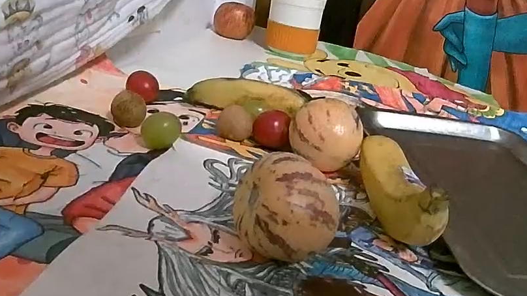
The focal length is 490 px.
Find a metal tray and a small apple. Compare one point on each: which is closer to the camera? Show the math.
Metal tray: pixel (524, 231), depth ≈ 30.2 cm
Small apple: pixel (233, 19), depth ≈ 71.9 cm
Comparison: 30.2 < 71.9
Answer: metal tray
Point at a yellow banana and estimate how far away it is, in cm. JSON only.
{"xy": [411, 210], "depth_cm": 24.0}
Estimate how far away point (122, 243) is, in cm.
23.4
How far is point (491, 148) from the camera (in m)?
0.445
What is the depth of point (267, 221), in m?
0.218
